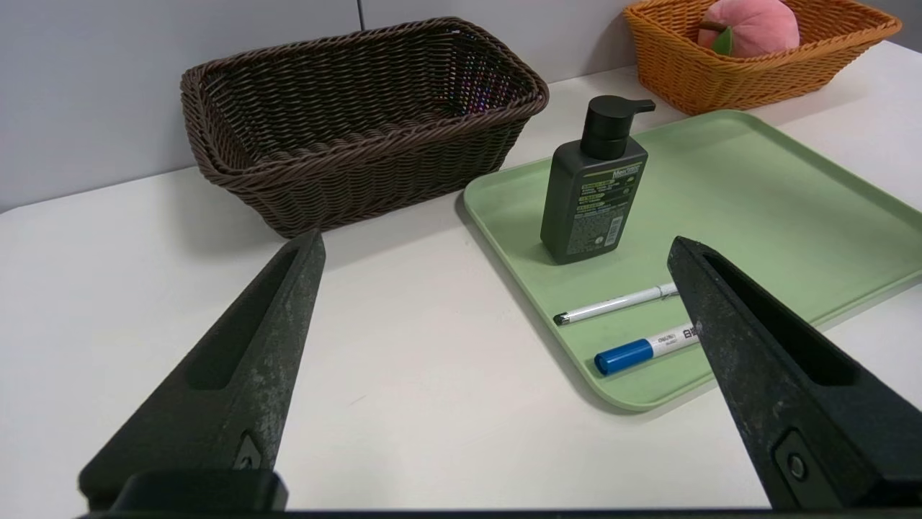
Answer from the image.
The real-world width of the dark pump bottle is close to 2.6 inches.
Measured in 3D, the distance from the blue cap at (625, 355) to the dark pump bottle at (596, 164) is 5.3 inches.
